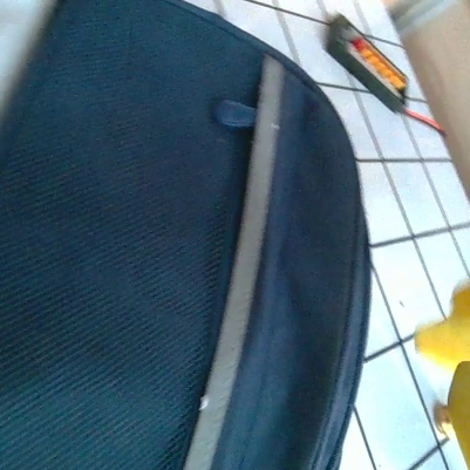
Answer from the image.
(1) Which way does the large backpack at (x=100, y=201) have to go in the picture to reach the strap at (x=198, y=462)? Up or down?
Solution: down
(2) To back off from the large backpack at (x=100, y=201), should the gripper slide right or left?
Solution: right
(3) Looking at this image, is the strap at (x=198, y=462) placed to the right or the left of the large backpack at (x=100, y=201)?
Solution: right
